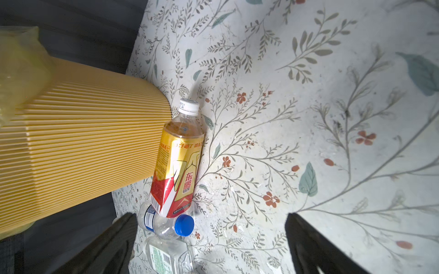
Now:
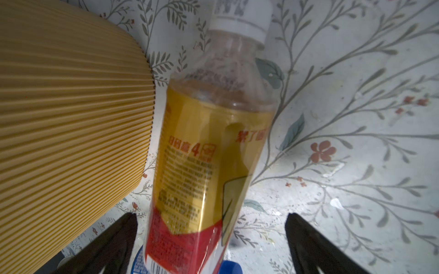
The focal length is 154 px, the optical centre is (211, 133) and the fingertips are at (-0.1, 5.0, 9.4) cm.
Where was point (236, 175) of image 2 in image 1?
[180, 159]
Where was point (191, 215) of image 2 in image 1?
[163, 172]
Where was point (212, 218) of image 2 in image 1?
[170, 174]
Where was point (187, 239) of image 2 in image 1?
[161, 182]
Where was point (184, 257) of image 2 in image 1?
[160, 191]
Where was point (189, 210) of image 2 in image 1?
[163, 170]
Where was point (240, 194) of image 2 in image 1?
[183, 168]
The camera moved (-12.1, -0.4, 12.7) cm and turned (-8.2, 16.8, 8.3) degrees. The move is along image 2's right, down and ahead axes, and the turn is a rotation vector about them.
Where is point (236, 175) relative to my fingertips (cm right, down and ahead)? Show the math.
Match in image 1: (180, 159)
Lens distortion: small
With the camera's turn undone = (180, 159) rotated by (8.2, -16.8, -8.3) degrees = (133, 146)
Disparity in x = 133 - 236 = -103 px
Pixels from centre = 133 - 211 = -78 px
Depth = (focal length * move right - pixels from centre * move ahead) / disparity = (154 * (-12.1) - (-78) * 12.7) / (-103) = (-1863.4 - (-990.6)) / (-103) = -872.8 / (-103) = 8.5 cm
Right of the camera: about 1.3 cm
Down from the camera: about 2.1 cm
Offset = (right, down, depth) - fingertips = (1.3, 2.1, 8.5) - (-0.1, 5.0, 9.4) = (1.4, -2.9, -0.9) cm
Would closing now pinch that exact spot? no
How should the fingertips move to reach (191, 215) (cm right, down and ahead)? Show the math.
Match in image 1: (163, 172)
Lens distortion: small
With the camera's turn undone = (163, 172) rotated by (8.2, -16.8, -8.3) degrees = (115, 164)
Disparity in x = 115 - 191 = -76 px
Pixels from centre = 115 - 211 = -96 px
Depth = (focal length * move right - pixels from centre * move ahead) / disparity = (154 * (-12.1) - (-96) * 12.7) / (-76) = (-1863.4 - (-1219.2)) / (-76) = -644.2 / (-76) = 8.5 cm
Right of the camera: about -1.1 cm
Down from the camera: about 4.2 cm
Offset = (right, down, depth) - fingertips = (-1.1, 4.2, 8.5) - (-0.1, 5.0, 9.4) = (-1.0, -0.8, -0.9) cm
Would closing now pinch that exact spot? maybe
